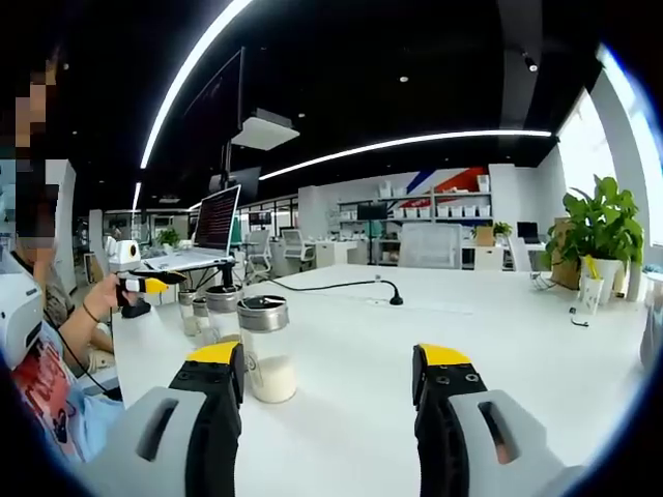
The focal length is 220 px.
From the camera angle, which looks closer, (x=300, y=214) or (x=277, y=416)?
(x=277, y=416)

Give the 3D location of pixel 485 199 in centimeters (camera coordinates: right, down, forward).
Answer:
(342.8, -106.7, 383.8)

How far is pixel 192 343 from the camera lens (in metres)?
0.316

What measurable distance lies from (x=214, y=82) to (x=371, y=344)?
964mm

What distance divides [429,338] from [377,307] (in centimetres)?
20.4

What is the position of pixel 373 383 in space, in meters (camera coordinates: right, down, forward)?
(0.056, 0.173, 0.235)

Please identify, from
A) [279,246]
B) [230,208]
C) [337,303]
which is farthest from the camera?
[279,246]

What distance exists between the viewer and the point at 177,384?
6.2cm

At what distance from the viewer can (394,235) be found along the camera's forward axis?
524.8 cm

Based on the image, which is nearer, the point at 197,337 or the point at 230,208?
the point at 197,337

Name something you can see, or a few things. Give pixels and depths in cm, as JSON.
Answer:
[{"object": "laptop", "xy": [211, 233], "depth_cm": 73.6}, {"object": "table", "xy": [498, 342], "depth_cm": 27.0}, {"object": "plug", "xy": [394, 301], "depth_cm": 54.1}]

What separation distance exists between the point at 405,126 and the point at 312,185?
3177mm

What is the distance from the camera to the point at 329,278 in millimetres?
928

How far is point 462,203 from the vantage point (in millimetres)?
4182

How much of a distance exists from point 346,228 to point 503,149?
4.532 m

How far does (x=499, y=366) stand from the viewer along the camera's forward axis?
20.7cm

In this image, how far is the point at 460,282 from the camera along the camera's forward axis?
710 mm

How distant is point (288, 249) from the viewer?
13.165ft
